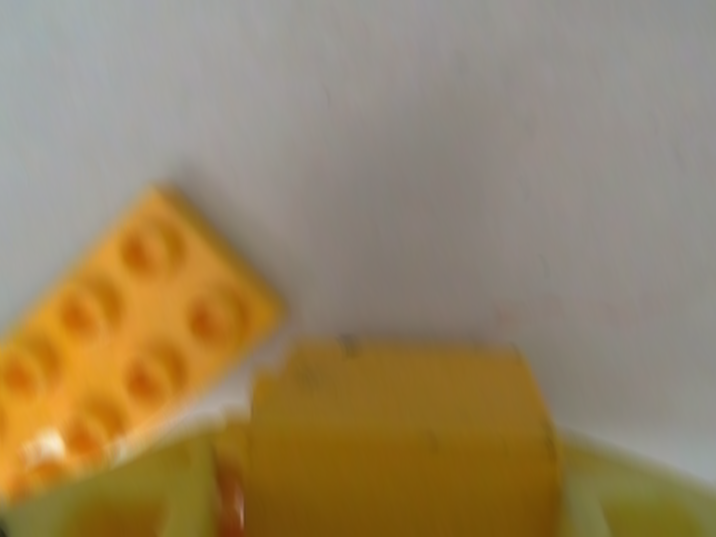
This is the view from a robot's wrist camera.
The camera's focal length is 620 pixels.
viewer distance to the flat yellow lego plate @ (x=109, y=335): 11.3 cm
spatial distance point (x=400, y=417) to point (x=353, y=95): 5.9 cm
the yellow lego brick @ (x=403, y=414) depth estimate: 8.1 cm
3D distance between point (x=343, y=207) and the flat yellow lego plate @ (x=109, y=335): 4.8 cm
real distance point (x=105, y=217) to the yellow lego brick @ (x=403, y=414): 7.2 cm
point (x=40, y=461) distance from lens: 11.8 cm
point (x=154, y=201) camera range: 10.9 cm
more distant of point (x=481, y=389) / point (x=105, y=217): point (x=105, y=217)
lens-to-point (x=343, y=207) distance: 11.5 cm
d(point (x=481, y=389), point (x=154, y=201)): 6.4 cm
